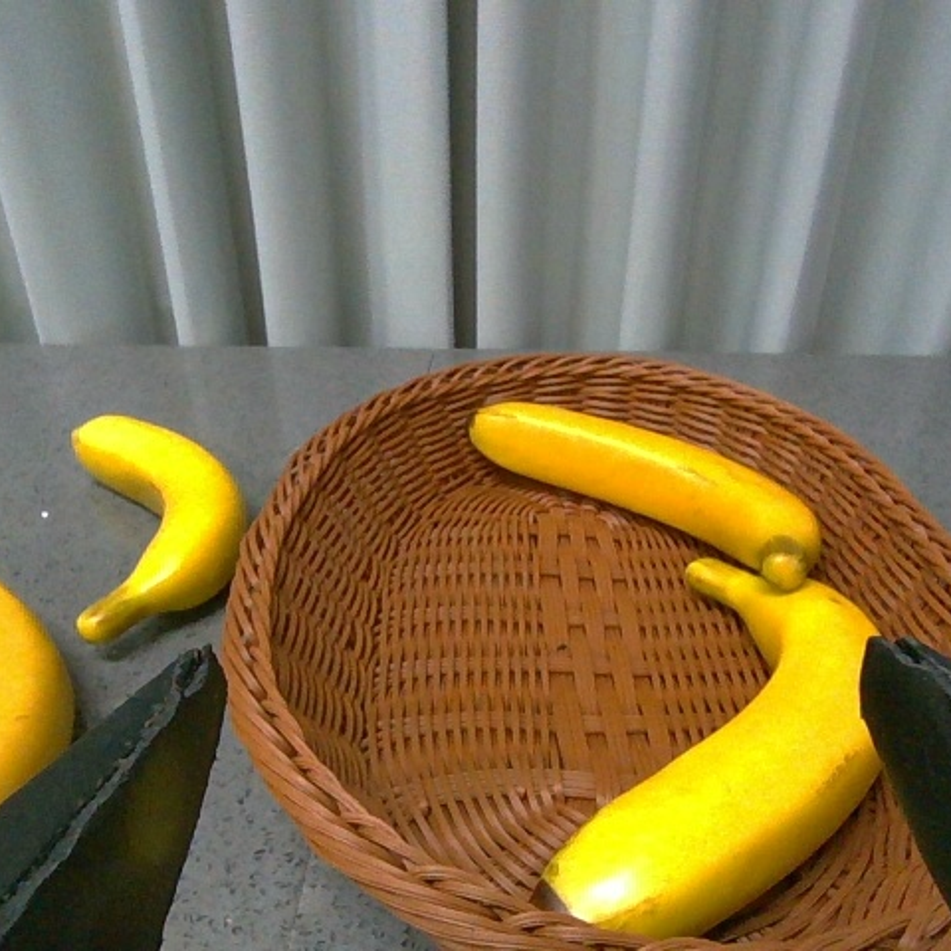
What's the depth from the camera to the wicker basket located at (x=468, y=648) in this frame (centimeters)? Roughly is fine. 32 cm.
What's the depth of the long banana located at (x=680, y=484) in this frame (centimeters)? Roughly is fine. 36 cm.
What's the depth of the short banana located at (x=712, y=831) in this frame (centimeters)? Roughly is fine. 20 cm.
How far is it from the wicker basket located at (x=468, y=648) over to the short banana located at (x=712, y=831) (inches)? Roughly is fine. 5 in.
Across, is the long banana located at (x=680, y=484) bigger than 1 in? Yes.
